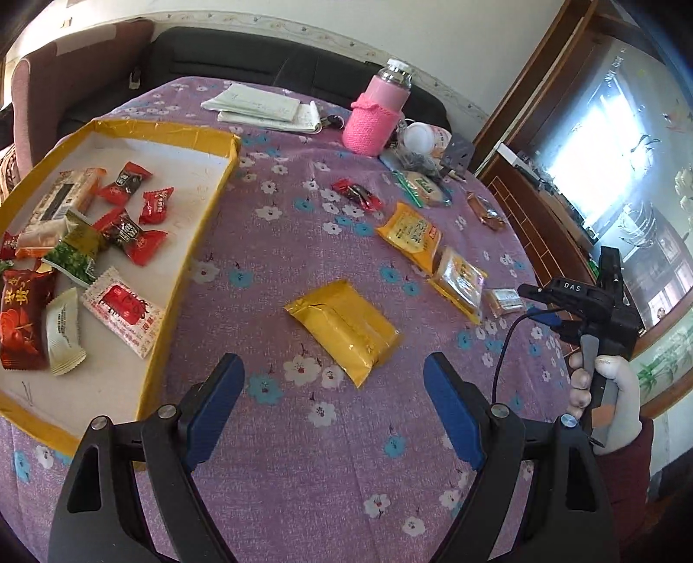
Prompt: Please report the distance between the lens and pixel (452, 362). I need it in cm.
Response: approximately 24.0 cm

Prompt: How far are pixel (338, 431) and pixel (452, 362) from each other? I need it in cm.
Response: approximately 14.0 cm

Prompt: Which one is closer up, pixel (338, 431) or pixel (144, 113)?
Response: pixel (338, 431)

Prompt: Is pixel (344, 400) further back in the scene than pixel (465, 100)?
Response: no

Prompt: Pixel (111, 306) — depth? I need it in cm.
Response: approximately 13.3 cm

